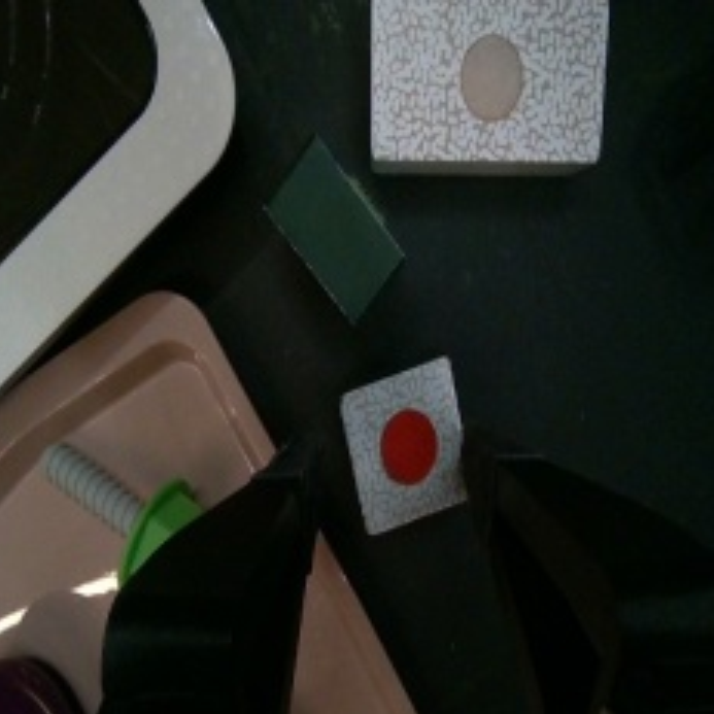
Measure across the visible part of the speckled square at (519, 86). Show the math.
Real size ≈ 6.7 cm
Opposite edges: (372, 86), (604, 86)
Size in pixels = 604 − 372 = 232 px
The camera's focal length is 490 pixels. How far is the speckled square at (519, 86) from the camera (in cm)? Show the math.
Distance from the camera = focal length × real size / size in pixels = 490 × 6.7 / 232 = 14.2 cm
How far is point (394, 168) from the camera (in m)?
0.15
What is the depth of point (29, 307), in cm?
13.6
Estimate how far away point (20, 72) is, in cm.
13.0
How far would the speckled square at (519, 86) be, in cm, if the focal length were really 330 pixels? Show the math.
Distance from the camera = focal length × real size / size in pixels = 330 × 6.7 / 232 = 9.5 cm
